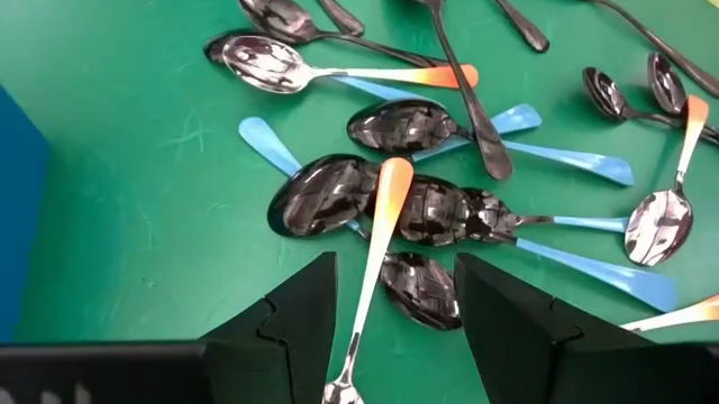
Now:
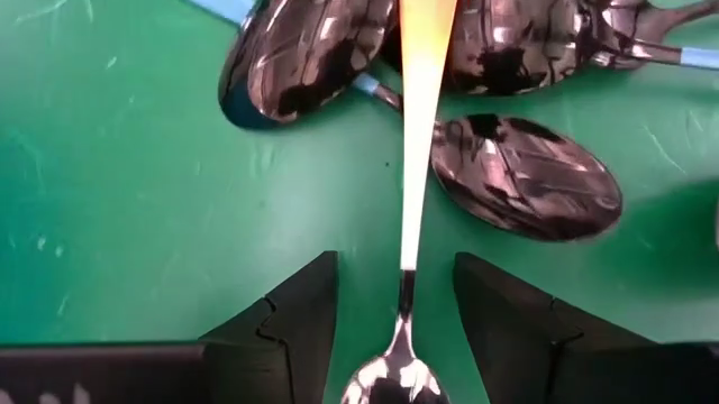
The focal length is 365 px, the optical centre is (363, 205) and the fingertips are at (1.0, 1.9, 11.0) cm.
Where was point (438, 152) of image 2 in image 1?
[385, 269]
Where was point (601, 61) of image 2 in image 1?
[476, 236]
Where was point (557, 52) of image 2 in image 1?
[457, 227]
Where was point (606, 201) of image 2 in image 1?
[449, 303]
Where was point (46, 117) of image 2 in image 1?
[161, 203]
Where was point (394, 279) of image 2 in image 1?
[348, 337]
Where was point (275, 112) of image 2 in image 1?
[295, 228]
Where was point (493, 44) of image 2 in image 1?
[426, 216]
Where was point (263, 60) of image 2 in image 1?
[298, 196]
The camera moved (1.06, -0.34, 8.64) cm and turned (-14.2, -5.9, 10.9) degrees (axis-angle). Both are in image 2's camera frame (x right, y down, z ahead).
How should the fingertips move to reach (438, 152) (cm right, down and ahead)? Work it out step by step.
In image 1: (385, 269)
Lens distortion: small
Corrected for the turn = (385, 269) rotated by (14.2, 5.9, -10.9) degrees = (426, 170)
Disparity in y = 170 - 152 = 18 px
Pixels from centre = 170 - 205 = -35 px
Depth = (focal length × move down - pixels from centre × move ahead) / disparity = (365 × (-0.34) - (-35) × 8.64) / 18 = (-124.1 - (-302.4)) / 18 = 178.3 / 18 = 9.9 cm
Right of the camera = (x - centre x) × depth / focal length = (438 - 363) × 9.9 / 365 = 2.0 cm
Down from the camera = (y - centre y) × depth / focal length = (152 - 205) × 9.9 / 365 = -1.4 cm
Offset = (right, down, depth) - fingertips = (2.0, -1.4, 9.9) - (1.0, 1.9, 11.0) = (1.0, -3.3, -1.1) cm
If I closed now, would that point be between the fingertips? no
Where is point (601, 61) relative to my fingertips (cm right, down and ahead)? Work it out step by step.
In image 1: (476, 236)
Lens distortion: small
Corrected for the turn = (476, 236) rotated by (14.2, 5.9, -10.9) degrees = (516, 118)
Disparity in x = 516 - 601 = -85 px
Pixels from centre = 516 - 363 = 153 px
Depth = (focal length × move right - pixels from centre × move ahead) / disparity = (365 × 1.06 - 153 × 8.64) / (-85) = (386.9 - 1321.92) / (-85) = -935.02 / (-85) = 11.0 cm
Right of the camera = (x - centre x) × depth / focal length = (601 - 363) × 11.0 / 365 = 7.2 cm
Down from the camera = (y - centre y) × depth / focal length = (61 - 205) × 11.0 / 365 = -4.3 cm
Offset = (right, down, depth) - fingertips = (7.2, -4.3, 11.0) - (1.0, 1.9, 11.0) = (6.2, -6.2, 0.0) cm
If I closed now, would that point be between the fingertips? no
